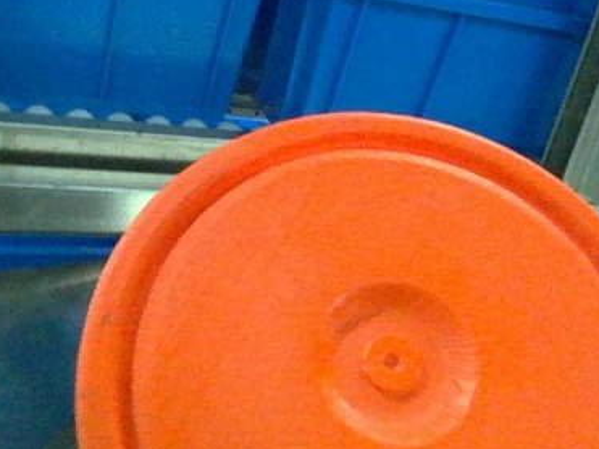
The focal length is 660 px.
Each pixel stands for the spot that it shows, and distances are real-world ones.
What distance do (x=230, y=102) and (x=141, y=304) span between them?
592 millimetres

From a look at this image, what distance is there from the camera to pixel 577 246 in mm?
69

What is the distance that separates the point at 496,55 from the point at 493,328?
62.4 cm

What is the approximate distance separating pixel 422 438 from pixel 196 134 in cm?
52.0

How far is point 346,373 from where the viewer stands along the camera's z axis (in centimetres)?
6.8

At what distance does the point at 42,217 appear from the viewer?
48.4cm

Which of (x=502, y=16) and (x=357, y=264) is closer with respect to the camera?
(x=357, y=264)

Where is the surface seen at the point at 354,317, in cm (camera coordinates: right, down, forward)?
(0.6, 1.0, 6.9)

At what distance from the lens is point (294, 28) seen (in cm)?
57.5

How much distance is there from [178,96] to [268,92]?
0.284 feet

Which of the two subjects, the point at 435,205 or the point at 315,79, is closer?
the point at 435,205

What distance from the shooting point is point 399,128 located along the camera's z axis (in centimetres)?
6.8

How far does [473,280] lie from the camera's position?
0.225ft

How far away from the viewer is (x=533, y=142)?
713mm

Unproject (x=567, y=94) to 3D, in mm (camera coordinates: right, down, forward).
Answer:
(248, -122, 619)

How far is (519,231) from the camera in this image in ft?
0.224

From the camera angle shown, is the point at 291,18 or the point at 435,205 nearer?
the point at 435,205
